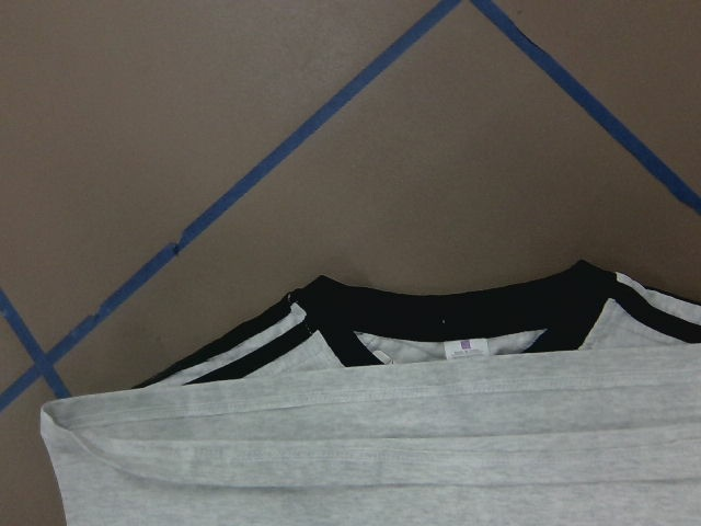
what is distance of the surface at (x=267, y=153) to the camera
13.7 inches

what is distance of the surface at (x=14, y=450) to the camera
13.8 inches

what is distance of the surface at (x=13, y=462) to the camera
13.8 inches

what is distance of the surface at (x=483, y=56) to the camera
13.1 inches

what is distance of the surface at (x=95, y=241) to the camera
14.2 inches

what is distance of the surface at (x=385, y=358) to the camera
12.6 inches

